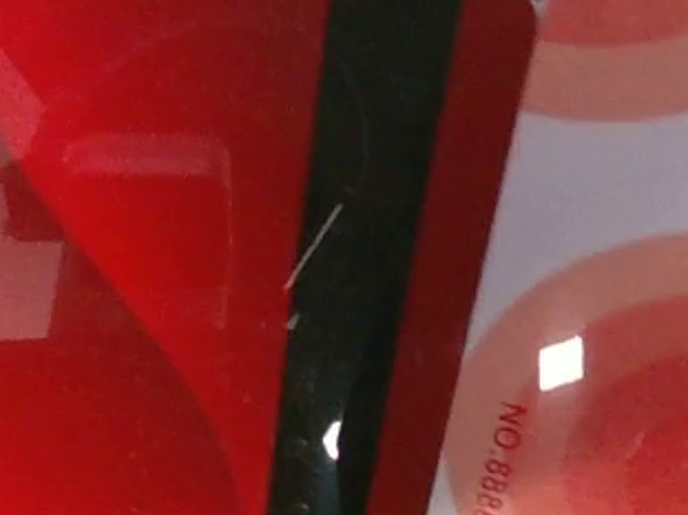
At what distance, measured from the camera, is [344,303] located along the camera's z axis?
0.301 feet

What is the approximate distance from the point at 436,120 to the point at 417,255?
1.3cm

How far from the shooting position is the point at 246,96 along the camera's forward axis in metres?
0.086

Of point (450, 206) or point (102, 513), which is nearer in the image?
point (450, 206)

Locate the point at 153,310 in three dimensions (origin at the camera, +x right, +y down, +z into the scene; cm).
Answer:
(-1.8, 0.5, 10.0)

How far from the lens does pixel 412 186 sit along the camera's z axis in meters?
0.084

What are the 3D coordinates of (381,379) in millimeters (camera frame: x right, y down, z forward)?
(4, 12, 94)

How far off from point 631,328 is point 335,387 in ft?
0.100

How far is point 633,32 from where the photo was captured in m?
0.071

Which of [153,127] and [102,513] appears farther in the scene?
[102,513]

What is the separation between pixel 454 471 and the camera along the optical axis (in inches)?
3.78

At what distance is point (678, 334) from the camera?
0.265 feet

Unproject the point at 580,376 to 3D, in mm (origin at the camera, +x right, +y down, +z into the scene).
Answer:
(22, 11, 86)

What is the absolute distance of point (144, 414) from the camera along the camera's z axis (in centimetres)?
10.6

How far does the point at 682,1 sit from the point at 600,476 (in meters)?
0.046

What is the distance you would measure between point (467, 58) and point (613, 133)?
0.044 feet

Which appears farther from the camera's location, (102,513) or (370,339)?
(102,513)

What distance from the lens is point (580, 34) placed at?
0.073 m

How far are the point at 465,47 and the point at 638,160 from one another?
0.055 feet

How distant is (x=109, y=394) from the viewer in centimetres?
10.7

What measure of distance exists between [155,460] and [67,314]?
18 mm
